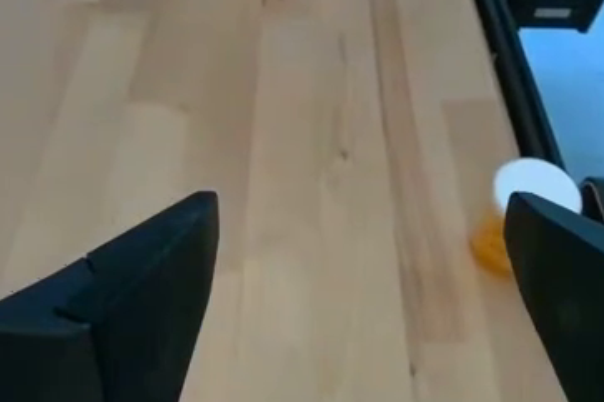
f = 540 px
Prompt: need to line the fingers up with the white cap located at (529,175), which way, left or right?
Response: Right

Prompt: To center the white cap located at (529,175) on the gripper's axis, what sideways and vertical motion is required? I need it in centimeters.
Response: Right: 10.9 cm, then down: 6.7 cm

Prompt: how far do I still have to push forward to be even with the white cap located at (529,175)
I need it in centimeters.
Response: 17.1 cm

